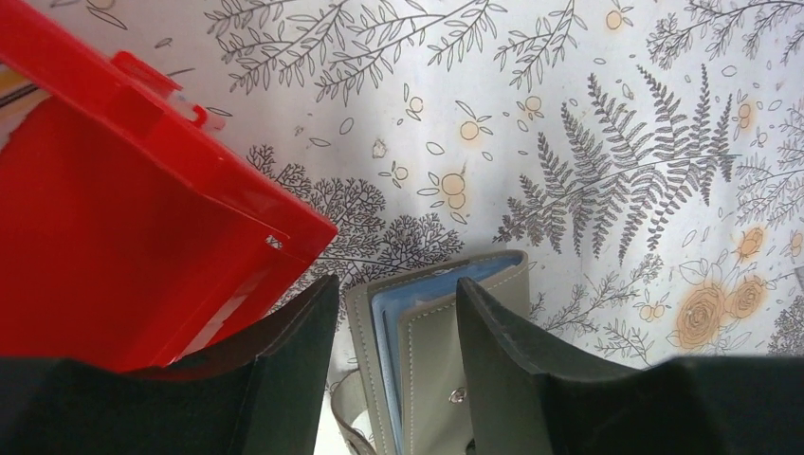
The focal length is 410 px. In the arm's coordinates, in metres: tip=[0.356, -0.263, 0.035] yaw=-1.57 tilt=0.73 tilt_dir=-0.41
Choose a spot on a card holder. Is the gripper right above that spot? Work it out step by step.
Card holder: pixel (417, 324)
Spot straight below the gripper: (376, 261)
Gap right in the picture ≈ 0.007 m
Gap up in the picture ≈ -0.017 m
Picture right, in the arm's axes = (cos(yaw), sin(yaw)) = (cos(-1.57), sin(-1.57)) = (0.001, -1.000)
Picture up, in the arm's axes = (-sin(yaw), cos(yaw)) = (1.000, 0.001)
Move = gap right · picture right + gap up · picture up = 0.007 · (0.001, -1.000) + (-0.017) · (1.000, 0.001) = (-0.017, -0.007) m
New position = tip + move = (0.356, -0.263) + (-0.017, -0.007) = (0.339, -0.270) m
Distance to move = √((-0.017)² + (-0.007)²) = 0.018 m
Lined up (within 0.02 m)? 0.018 < 0.02, so yes
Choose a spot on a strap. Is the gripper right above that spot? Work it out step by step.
Strap: pixel (350, 405)
Spot straight below the gripper: (376, 261)
Gap right in the picture ≈ -0.013 m
Gap up in the picture ≈ -0.069 m
Picture right, in the arm's axes = (cos(yaw), sin(yaw)) = (cos(-1.57), sin(-1.57)) = (0.001, -1.000)
Picture up, in the arm's axes = (-sin(yaw), cos(yaw)) = (1.000, 0.001)
Move = gap right · picture right + gap up · picture up = -0.013 · (0.001, -1.000) + (-0.069) · (1.000, 0.001) = (-0.069, 0.013) m
New position = tip + move = (0.356, -0.263) + (-0.069, 0.013) = (0.287, -0.250) m
Distance to move = √((-0.069)² + 0.013²) = 0.070 m
Lined up (within 0.02 m)? 0.070 ≥ 0.02, so no
